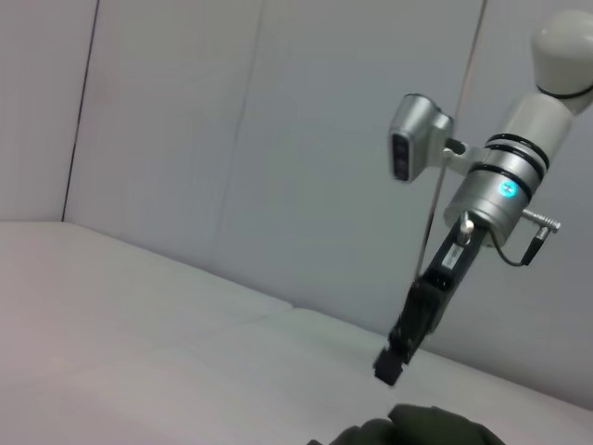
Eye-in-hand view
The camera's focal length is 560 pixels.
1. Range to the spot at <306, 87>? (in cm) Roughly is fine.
I'd estimate 94cm.
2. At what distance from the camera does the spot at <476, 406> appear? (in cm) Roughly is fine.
Approximately 67cm.
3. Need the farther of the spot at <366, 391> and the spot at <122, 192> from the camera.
That would be the spot at <122, 192>.
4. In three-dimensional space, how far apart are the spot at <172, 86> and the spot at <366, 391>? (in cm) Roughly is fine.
Roughly 69cm.
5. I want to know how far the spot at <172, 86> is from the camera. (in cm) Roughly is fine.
106cm from the camera.
